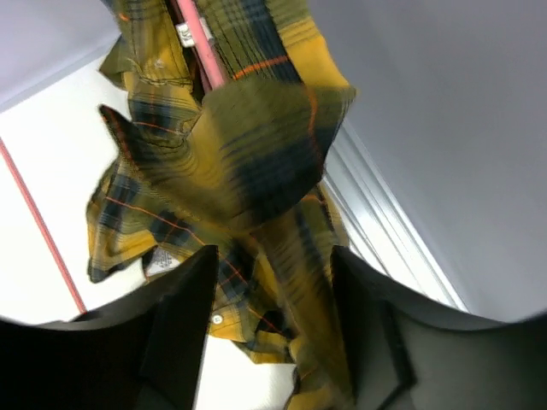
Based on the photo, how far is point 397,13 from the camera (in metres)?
0.28

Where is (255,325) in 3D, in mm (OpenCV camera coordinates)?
(-28, 148, 426)

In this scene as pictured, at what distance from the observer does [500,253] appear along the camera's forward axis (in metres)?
0.34

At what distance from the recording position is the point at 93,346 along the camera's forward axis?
0.167ft

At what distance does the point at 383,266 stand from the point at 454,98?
0.896ft

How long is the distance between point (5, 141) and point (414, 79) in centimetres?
60.4

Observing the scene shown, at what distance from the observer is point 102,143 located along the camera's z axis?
522mm

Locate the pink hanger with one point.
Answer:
[201, 51]

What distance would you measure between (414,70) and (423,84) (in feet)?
0.05

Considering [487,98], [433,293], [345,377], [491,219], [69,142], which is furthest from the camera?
[69,142]

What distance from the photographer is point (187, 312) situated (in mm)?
103

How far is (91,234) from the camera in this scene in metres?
0.48

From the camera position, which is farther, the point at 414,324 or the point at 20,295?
the point at 20,295

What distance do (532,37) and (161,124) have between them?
389 millimetres

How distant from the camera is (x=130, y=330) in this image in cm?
6.5

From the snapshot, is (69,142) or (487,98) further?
(69,142)

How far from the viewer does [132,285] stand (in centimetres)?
49.1

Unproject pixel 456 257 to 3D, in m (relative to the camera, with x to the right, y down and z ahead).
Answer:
(0.228, 0.062, 0.420)
